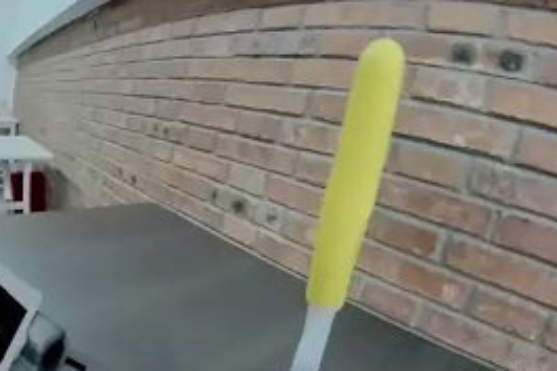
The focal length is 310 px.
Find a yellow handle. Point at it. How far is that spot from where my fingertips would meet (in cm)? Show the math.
Where the fingertips would meet: at (287, 362), depth ≈ 10.7 cm
Yellow handle: at (375, 93), depth ≈ 9.2 cm
Forward = object depth - fingertip depth = 9.2 - 10.7 = -1.5 cm
Right of the fingertips ≈ 2.8 cm
Down from the fingertips ≈ -9.0 cm
Total distance = sqrt(forward^2 + right^2 + down^2) = sqrt((-1.5)^2 + 2.8^2 + (-9.0)^2) = 9.5 cm
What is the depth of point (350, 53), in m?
0.513
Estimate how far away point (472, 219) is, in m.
0.429
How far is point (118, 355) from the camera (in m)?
0.313
